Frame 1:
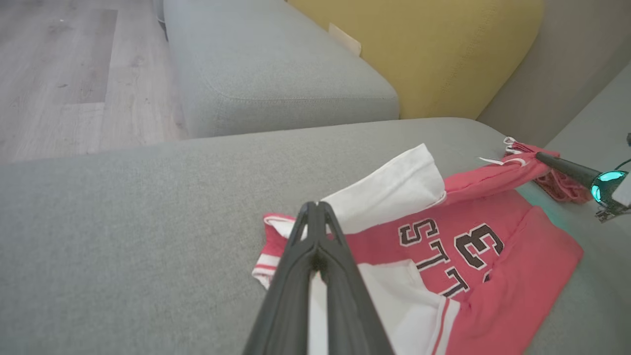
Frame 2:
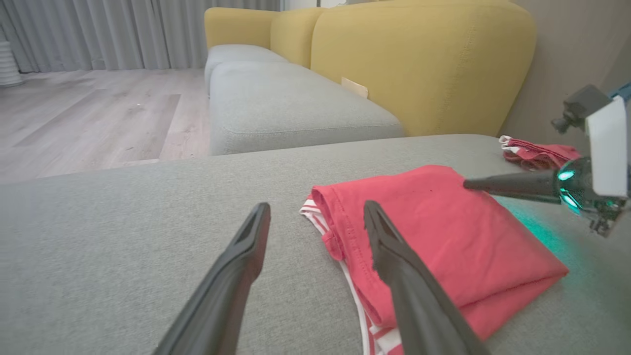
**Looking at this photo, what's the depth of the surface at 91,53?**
2664mm

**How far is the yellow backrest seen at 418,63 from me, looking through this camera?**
709mm

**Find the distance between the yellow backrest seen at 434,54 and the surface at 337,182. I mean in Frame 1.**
577mm

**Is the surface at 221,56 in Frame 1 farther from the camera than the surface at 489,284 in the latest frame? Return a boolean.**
True

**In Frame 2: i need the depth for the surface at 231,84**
886mm

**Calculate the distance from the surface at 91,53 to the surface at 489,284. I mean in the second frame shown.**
4052mm

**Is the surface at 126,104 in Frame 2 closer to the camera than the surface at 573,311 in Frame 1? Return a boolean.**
False

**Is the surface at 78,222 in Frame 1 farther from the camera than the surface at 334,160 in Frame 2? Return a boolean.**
False

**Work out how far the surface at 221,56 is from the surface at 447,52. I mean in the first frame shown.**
571mm

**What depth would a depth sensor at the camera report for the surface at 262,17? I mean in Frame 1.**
791mm

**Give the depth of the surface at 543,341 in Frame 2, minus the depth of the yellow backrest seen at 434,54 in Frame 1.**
-472mm

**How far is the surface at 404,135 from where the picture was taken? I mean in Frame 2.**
762mm

